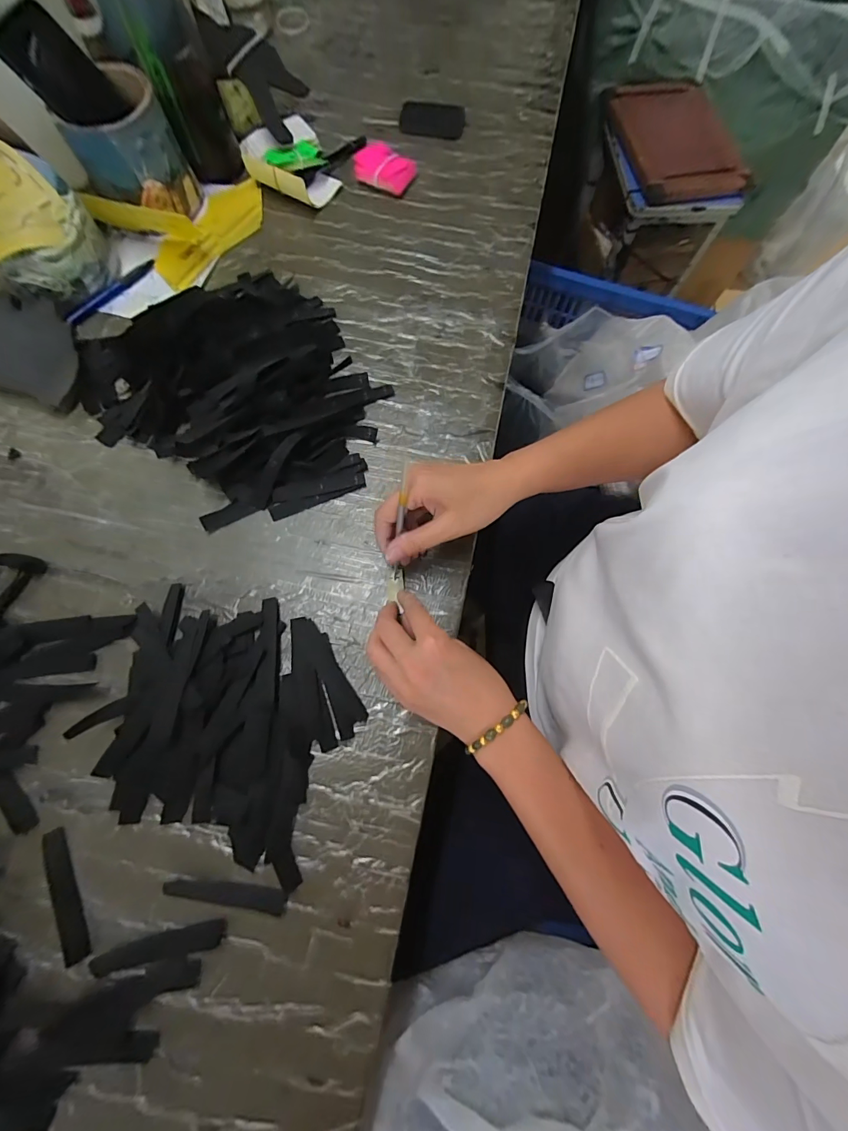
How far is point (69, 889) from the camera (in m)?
0.307
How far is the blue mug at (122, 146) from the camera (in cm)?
46.3
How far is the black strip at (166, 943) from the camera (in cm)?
30.0
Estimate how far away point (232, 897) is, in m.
0.308
